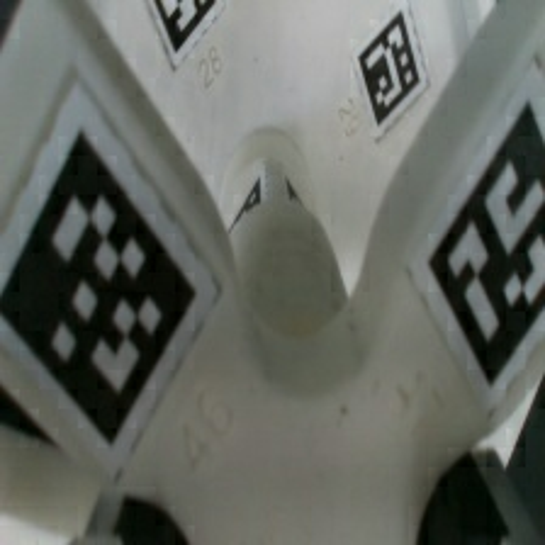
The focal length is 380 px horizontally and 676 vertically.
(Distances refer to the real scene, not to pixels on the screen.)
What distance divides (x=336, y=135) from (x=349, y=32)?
25 mm

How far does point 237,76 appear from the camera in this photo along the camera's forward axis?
0.539 ft

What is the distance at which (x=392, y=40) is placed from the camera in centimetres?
16.3

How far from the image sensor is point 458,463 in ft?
0.238

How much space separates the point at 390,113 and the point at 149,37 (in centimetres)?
10.5

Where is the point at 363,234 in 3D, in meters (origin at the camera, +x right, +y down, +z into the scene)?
(0.041, -0.009, 0.179)

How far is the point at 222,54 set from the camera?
0.162 meters

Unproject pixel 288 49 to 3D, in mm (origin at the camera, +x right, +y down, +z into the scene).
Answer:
(5, -52, 163)

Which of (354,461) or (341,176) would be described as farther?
(341,176)

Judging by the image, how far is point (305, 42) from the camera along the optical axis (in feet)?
0.531

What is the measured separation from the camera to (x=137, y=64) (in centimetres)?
16.2

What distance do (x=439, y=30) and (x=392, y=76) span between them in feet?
0.069

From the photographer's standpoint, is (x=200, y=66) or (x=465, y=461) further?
(x=200, y=66)

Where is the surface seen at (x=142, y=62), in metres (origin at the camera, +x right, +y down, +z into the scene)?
(-0.056, -0.049, 0.162)

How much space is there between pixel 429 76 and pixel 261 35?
2.88 inches

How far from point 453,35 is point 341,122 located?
0.165ft

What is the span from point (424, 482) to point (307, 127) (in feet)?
0.376

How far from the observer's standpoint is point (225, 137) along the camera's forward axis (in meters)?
0.162

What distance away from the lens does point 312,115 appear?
0.557 ft

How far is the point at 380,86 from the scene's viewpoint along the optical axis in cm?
16.7
